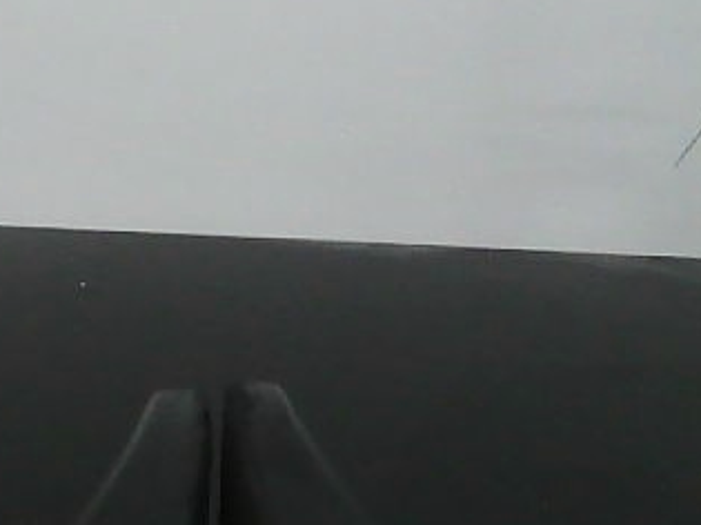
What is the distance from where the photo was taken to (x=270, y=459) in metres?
0.099

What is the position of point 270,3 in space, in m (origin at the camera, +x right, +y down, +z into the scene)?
(-0.061, -0.200, 0.836)

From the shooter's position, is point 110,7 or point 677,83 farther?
point 677,83

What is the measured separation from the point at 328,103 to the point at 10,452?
42.8cm

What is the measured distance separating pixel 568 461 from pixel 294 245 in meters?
0.344

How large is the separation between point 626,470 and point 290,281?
0.293 m

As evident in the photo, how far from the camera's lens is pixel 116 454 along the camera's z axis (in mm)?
542

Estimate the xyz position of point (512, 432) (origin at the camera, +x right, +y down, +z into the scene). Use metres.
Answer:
(0.085, 0.090, 0.610)

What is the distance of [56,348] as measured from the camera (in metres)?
0.658

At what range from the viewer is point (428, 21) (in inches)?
33.65

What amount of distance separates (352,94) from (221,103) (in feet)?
0.341

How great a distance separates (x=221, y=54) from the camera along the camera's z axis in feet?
2.772

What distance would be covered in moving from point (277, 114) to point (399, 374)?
284mm

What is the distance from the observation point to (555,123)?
894 millimetres

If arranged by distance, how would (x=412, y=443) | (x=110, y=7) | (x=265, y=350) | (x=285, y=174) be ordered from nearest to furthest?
(x=412, y=443), (x=265, y=350), (x=110, y=7), (x=285, y=174)

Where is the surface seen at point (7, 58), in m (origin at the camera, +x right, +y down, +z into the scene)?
(-0.267, -0.159, 0.829)

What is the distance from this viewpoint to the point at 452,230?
0.912m

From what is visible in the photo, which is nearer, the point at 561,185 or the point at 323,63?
the point at 323,63

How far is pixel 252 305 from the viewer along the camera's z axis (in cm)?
74.7

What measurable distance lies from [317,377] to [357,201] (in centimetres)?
27.2

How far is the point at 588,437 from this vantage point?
616 mm

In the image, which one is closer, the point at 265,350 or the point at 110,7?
the point at 265,350

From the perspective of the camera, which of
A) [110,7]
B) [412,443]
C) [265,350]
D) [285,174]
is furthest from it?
[285,174]
